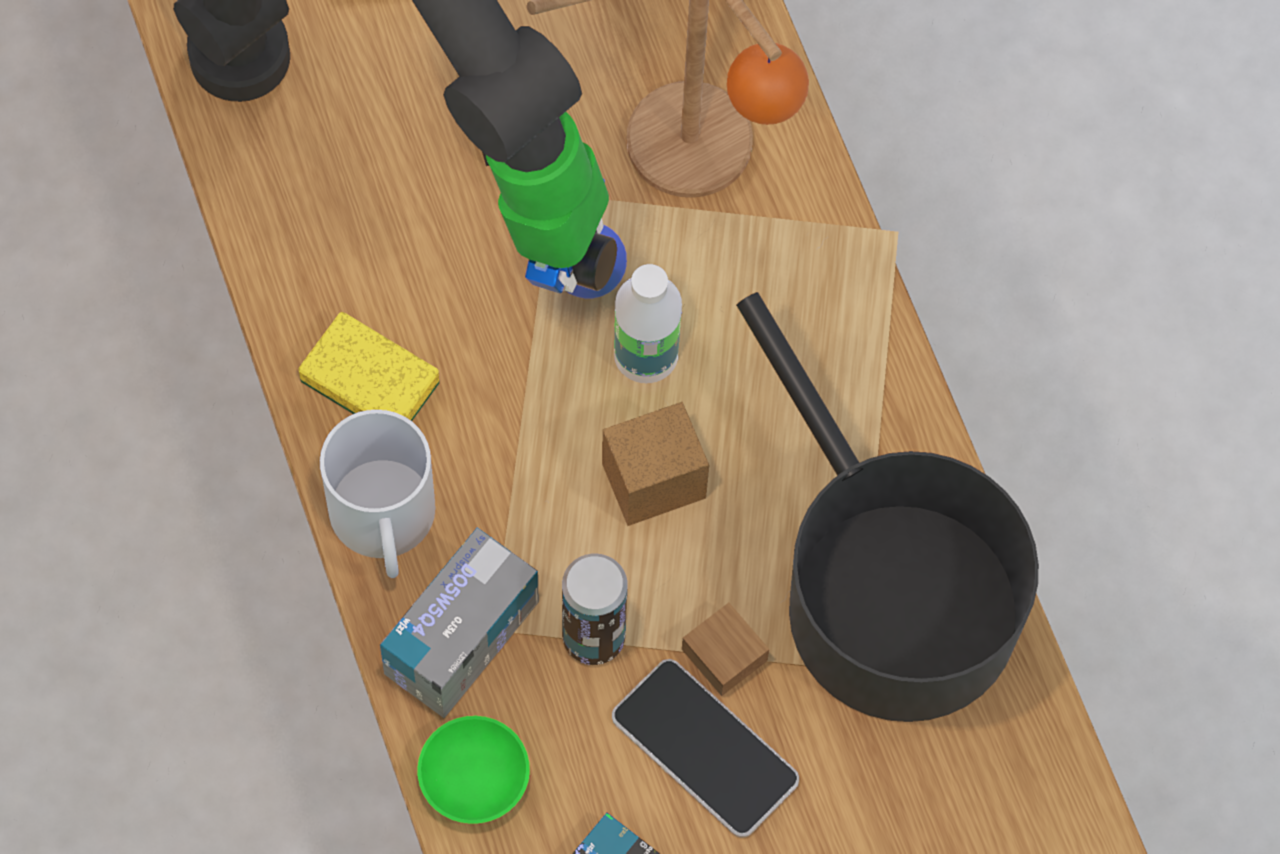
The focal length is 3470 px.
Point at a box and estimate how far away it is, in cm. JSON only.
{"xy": [460, 622], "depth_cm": 283.1}
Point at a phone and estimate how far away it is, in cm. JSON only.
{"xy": [705, 748], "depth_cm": 287.0}
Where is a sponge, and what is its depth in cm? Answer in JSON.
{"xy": [367, 371], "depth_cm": 297.4}
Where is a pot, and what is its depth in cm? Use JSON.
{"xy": [901, 567], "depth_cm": 293.6}
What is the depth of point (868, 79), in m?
3.901
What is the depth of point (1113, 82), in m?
3.906
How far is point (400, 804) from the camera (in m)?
3.570
